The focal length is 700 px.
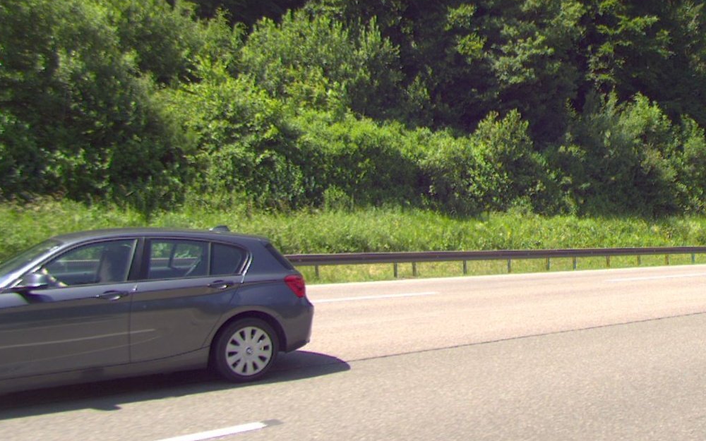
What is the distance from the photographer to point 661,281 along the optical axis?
17.6 metres

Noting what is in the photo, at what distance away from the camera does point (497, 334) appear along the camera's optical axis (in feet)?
30.3

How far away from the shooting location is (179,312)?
6.59 m

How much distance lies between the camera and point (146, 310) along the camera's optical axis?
6491 millimetres

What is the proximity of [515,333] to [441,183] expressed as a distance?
63.2ft

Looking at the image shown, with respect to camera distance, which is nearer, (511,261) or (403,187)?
(511,261)

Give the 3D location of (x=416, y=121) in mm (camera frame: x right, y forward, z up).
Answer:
(3075, 33039, 4523)

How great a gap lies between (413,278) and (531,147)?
16.4 meters

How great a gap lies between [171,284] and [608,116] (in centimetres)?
3304

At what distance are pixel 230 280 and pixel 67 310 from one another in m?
1.35

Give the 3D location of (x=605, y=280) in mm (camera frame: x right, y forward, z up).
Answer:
(6893, 18367, -1589)

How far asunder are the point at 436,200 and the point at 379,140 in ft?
10.9

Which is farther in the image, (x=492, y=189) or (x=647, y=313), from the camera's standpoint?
(x=492, y=189)

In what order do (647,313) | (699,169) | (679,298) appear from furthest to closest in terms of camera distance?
(699,169)
(679,298)
(647,313)

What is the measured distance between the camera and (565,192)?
32.9 meters

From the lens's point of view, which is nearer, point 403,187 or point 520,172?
point 403,187

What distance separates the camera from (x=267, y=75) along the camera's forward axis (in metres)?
30.5

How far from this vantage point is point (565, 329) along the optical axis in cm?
962

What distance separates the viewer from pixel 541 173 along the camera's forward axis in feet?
106

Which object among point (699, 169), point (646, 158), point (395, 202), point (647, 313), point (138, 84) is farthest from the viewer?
point (699, 169)

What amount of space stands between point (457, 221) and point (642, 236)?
438 inches

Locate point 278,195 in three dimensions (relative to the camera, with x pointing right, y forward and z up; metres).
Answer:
(-2.49, 25.13, 0.86)

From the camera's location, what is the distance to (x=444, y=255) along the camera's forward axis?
21793 mm
